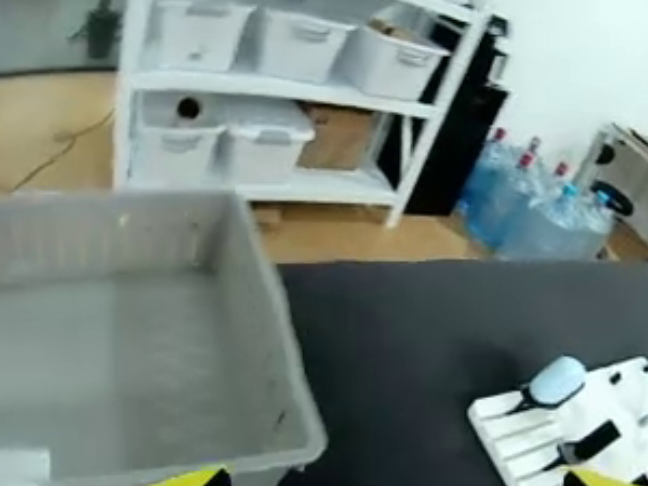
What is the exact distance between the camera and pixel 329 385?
335 mm

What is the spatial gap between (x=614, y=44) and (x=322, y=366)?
265.7 cm

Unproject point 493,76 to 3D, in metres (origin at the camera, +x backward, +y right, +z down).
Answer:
(-1.814, 0.712, -0.755)

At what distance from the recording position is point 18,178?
167.3 cm

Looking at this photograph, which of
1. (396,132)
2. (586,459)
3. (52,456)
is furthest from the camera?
(396,132)

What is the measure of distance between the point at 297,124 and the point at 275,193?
0.883ft

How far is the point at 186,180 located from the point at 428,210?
3.710ft

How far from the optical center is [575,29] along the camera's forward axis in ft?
6.410

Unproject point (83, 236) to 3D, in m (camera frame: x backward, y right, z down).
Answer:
(-0.347, -0.204, -0.012)

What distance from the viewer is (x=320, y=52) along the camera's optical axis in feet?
4.667

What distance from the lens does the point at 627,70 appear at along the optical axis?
2.174 metres

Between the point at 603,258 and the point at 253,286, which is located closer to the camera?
the point at 253,286

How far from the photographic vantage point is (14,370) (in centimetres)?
27.5

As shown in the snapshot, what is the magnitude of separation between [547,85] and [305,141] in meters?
1.394

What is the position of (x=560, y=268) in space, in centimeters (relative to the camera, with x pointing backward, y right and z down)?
(-57.7, 33.0, 3.0)

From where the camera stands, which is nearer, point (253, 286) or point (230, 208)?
point (253, 286)

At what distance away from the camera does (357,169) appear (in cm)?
199.4

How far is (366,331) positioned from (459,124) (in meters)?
1.625

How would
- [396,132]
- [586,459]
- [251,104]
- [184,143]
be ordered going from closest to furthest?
1. [586,459]
2. [184,143]
3. [251,104]
4. [396,132]

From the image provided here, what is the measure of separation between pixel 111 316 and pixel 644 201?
11.109ft

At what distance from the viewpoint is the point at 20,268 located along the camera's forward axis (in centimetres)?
33.1

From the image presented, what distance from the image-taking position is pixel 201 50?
4.322 feet
